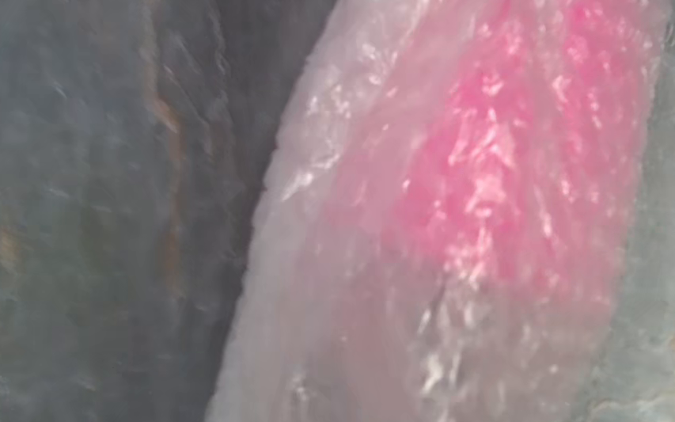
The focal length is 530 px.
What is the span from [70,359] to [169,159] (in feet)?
0.342

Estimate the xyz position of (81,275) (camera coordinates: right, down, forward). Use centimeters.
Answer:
(-12.4, 2.9, 25.9)

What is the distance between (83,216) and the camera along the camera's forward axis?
0.259 m

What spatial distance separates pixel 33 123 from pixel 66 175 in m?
0.034

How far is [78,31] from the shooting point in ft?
0.855

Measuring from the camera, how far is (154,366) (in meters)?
0.245

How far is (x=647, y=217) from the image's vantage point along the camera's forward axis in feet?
0.605

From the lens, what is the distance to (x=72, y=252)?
0.855ft

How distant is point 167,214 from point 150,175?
1.9 cm

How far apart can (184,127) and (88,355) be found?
0.113 m

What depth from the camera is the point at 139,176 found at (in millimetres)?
249

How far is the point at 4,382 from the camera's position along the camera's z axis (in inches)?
10.75

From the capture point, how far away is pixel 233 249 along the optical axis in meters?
0.234

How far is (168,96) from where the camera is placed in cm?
24.4

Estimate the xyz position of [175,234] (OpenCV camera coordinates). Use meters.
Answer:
(-0.074, 0.010, 0.243)

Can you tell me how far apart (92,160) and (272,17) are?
0.362 ft

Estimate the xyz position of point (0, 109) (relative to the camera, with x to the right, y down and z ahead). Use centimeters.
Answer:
(-17.7, -5.0, 27.6)
